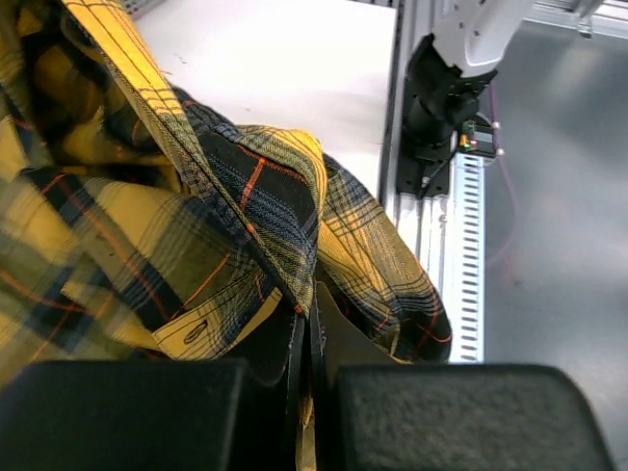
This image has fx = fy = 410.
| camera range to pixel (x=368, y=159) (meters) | 0.54 |
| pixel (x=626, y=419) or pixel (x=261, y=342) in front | pixel (x=261, y=342) |
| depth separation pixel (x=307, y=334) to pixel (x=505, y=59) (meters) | 0.53 |
